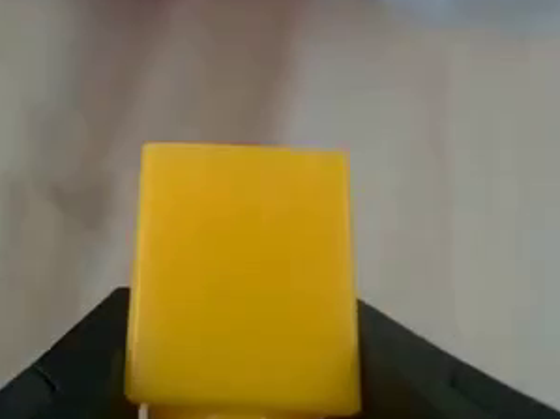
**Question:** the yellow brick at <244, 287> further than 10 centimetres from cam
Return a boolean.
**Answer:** false

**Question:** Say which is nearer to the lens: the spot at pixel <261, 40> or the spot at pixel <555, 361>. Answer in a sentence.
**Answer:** The spot at pixel <555, 361> is closer.

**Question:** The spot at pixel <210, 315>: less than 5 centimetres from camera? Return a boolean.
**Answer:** false

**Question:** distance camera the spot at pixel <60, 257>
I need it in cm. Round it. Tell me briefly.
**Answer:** Depth: 16 centimetres.

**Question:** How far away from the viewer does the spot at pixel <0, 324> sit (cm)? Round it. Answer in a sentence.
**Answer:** It's roughly 15 centimetres from the lens.

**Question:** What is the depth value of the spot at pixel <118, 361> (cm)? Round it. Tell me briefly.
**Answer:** Around 8 centimetres.

